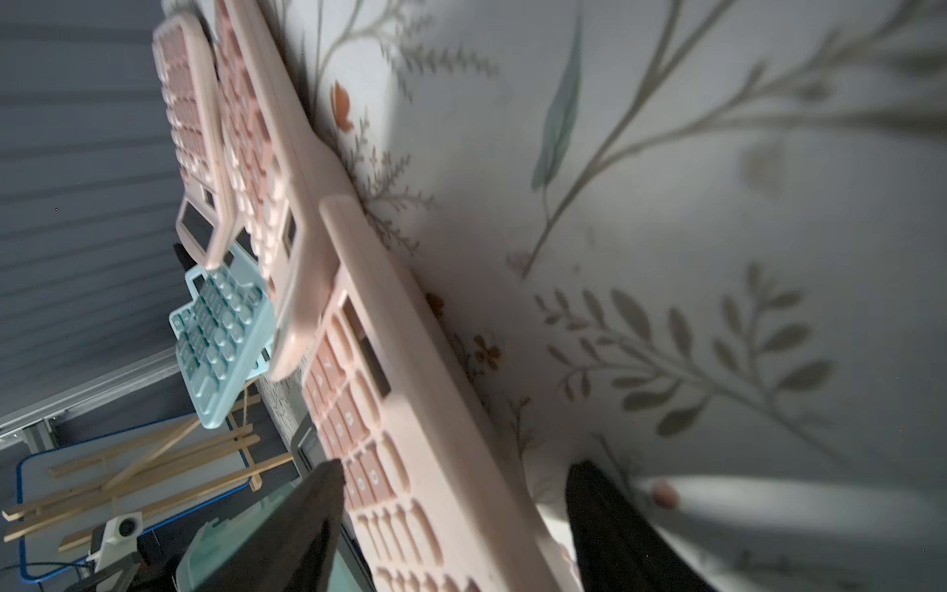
Q1. Find the left/right offset of the blue calculator seen at (225,325) relative to the tips of the gripper. (Unit: mm) Digits only. Positive means right.
A1. -182

Q2. Is the blue calculator seen at (225,325) beyond where the jaws end up after a 100 millimeters advance along their pointing direction? (Y/N)
A2. Y

